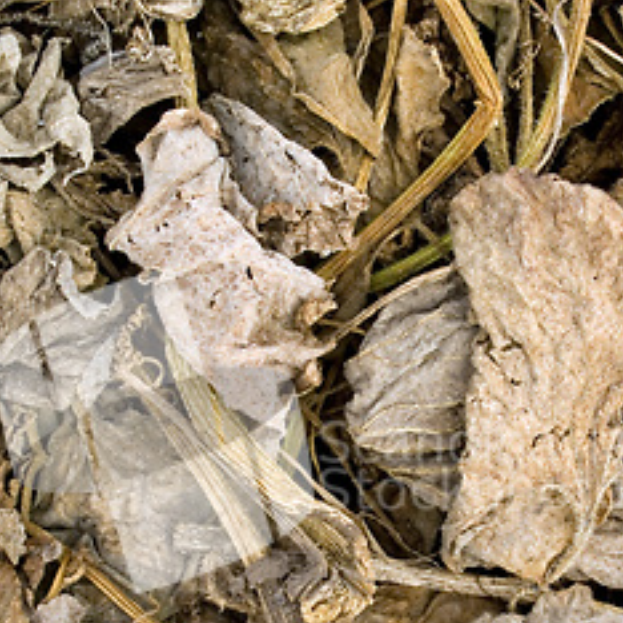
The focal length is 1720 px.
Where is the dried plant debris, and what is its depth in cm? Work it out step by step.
Pixel: (552, 363)
Edge pixels: (525, 576), (573, 187)
Size in the image = sqrt((573 - 525)^2 + (576 - 187)^2) = 392 px
Real size: about 8.0 cm
Depth = focal length * real size / size in the image = 1720 * 8.0 / 392 = 35.1 cm
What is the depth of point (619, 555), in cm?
36.9
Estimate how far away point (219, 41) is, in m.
0.36
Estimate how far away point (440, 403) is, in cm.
35.6
